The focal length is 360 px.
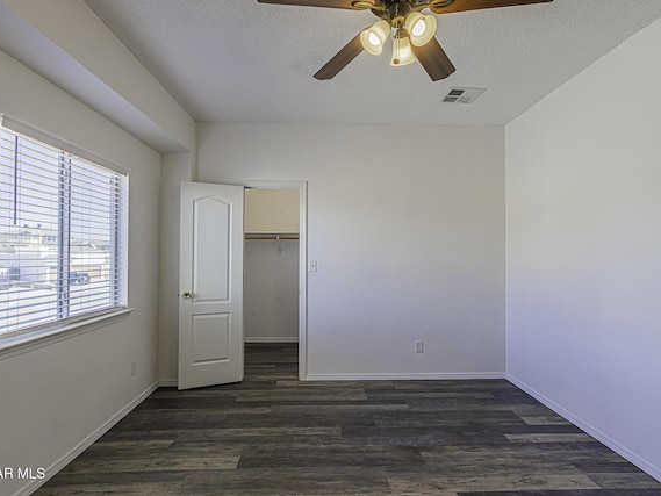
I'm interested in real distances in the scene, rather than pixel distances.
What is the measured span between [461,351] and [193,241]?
297 cm

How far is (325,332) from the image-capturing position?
370 centimetres

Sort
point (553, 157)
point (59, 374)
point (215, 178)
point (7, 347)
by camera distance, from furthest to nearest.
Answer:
point (215, 178), point (553, 157), point (59, 374), point (7, 347)

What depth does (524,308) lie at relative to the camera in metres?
3.42

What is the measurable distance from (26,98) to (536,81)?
341 centimetres

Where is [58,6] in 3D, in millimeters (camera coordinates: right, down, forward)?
(-1325, -1179, 1753)

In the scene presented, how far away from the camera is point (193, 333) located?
348 cm

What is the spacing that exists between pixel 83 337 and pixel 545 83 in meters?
3.90

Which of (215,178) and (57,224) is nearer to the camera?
(57,224)

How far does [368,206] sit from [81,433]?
2961 millimetres

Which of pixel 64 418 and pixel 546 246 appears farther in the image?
pixel 546 246

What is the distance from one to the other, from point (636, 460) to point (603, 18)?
106 inches

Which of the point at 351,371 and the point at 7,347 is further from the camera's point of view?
the point at 351,371

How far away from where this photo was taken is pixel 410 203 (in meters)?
3.73

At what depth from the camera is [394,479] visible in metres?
2.08

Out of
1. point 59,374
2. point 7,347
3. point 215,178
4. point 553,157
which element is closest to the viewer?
point 7,347

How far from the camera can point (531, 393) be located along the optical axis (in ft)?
10.8

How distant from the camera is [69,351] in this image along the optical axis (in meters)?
2.26

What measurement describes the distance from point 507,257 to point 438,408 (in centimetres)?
174

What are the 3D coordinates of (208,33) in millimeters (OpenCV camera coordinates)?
(-747, -1319, 2192)

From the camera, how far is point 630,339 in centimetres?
224

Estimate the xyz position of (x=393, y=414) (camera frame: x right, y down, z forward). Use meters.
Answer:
(0.52, 1.37, 2.91)

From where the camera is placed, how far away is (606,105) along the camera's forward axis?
2.43 m
